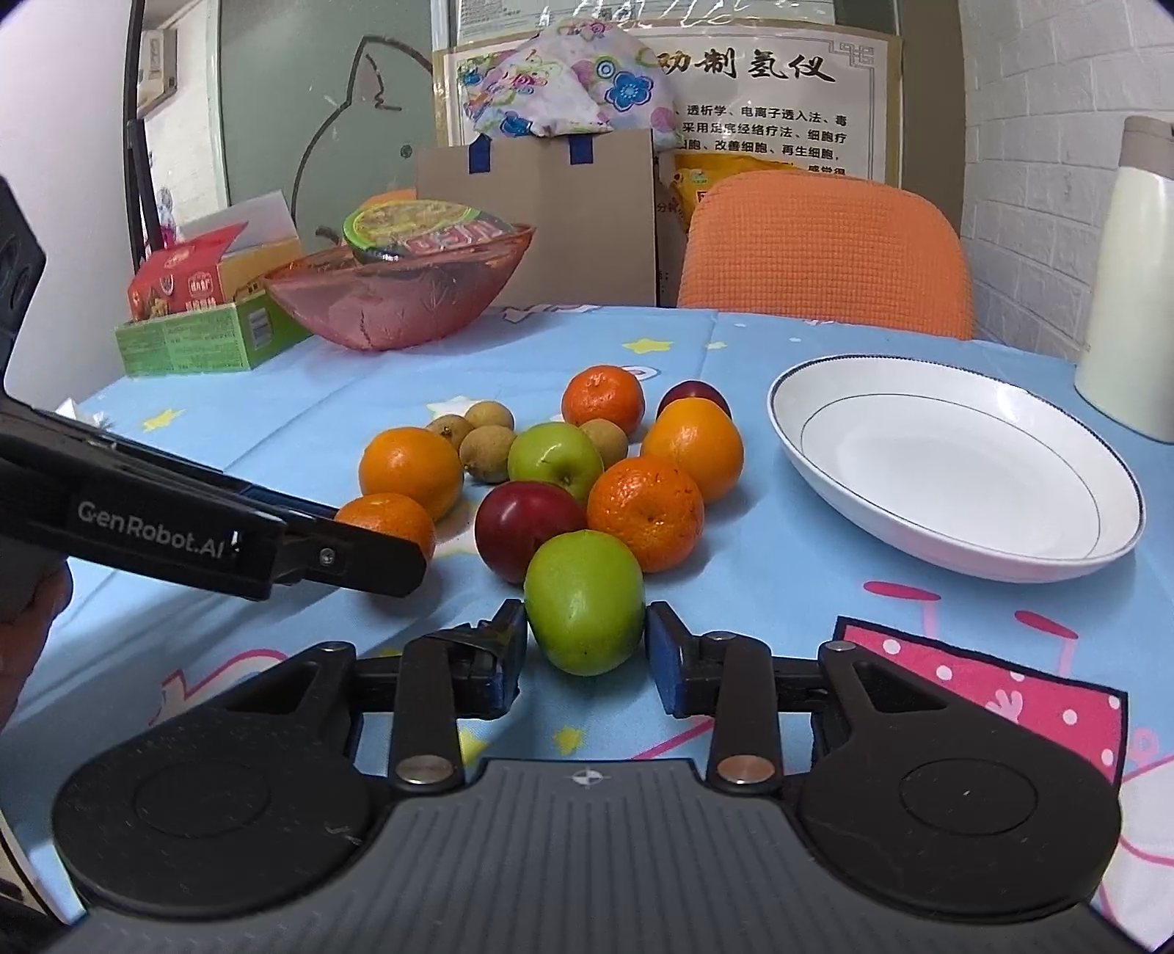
**Question:** For a 70mm opening, is the green fruit located at (585, 584) narrow enough? (yes/no)
**Answer:** yes

**Question:** Which is further into the scene, the plate located at (952, 465) or the green box located at (238, 336)? Answer in a sentence.
**Answer:** Looking at the plate located at (952, 465) and the green box located at (238, 336), the one further back is the green box.

**Question:** I want to know how far the orange located at (646, 501) is from the plate located at (952, 465). Measure in millimetres. Roughly is fine. Answer in a sentence.
**Answer:** The distance separating the orange located at (646, 501) and the plate located at (952, 465) is roughly 173mm.

